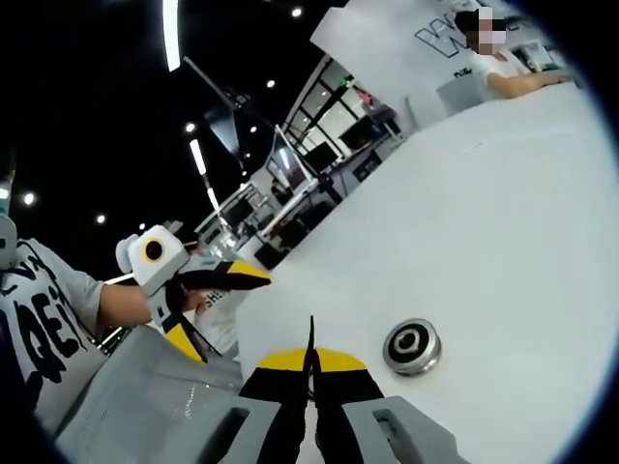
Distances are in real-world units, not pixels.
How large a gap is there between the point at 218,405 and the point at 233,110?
1.903 feet

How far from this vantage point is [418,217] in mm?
266

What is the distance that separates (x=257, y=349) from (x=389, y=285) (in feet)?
0.71

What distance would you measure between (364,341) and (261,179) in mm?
4792

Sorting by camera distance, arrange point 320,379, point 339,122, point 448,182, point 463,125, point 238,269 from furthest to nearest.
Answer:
1. point 339,122
2. point 463,125
3. point 448,182
4. point 238,269
5. point 320,379

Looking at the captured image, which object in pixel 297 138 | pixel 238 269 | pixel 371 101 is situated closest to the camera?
pixel 238 269

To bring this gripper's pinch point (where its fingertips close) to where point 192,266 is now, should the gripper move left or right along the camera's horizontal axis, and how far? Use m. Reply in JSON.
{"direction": "left", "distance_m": 0.145}

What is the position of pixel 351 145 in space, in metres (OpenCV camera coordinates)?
(0.574, -1.443, 2.669)

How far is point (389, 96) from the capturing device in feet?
5.22

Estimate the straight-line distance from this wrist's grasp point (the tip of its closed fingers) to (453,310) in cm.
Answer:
10.7

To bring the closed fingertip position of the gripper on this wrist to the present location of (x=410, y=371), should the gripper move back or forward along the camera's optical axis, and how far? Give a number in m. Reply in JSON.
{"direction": "back", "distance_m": 0.019}

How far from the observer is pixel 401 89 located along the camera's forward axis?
141.6cm

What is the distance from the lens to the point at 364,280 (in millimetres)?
246

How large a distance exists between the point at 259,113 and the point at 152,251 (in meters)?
0.70

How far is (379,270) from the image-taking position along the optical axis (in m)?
0.24

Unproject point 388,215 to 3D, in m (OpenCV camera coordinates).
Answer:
(0.136, -0.054, 0.345)

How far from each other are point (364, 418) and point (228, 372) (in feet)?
0.99

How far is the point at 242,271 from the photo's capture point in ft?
0.63

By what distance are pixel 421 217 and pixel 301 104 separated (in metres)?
3.77

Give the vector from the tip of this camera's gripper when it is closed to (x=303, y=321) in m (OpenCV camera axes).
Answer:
(-0.016, 0.042, 0.139)

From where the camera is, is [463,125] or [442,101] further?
[442,101]

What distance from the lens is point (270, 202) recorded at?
4.16 m

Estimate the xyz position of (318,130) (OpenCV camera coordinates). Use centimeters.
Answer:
(12.6, -210.2, 334.5)

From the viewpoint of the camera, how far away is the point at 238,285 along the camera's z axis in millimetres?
201

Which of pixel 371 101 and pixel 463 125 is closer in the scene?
pixel 463 125

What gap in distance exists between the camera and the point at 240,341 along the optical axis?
34.4 centimetres

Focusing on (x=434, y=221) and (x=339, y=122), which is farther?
(x=339, y=122)
